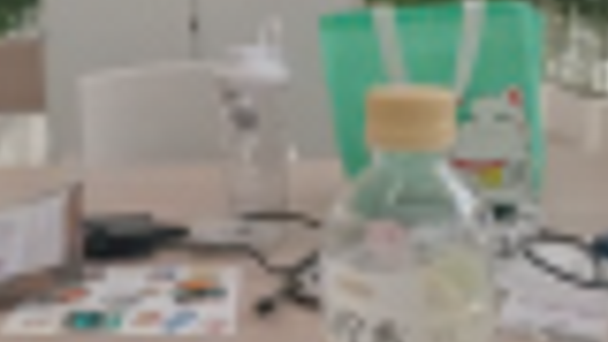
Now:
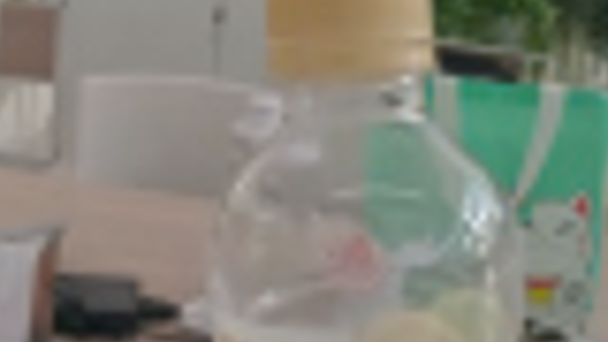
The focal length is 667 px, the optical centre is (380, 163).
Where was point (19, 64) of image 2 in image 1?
[10, 101]
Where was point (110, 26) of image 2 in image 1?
[93, 50]
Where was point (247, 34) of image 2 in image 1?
[223, 38]
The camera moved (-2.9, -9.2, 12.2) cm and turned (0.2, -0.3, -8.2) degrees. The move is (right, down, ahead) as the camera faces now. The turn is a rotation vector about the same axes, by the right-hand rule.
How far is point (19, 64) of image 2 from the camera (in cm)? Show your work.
In image 1: (10, 101)
Lens distortion: too large to triangulate
Depth ≈ 296.9 cm
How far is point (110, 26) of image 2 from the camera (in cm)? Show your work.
In image 1: (93, 50)
Lens distortion: too large to triangulate
Depth ≈ 286.7 cm
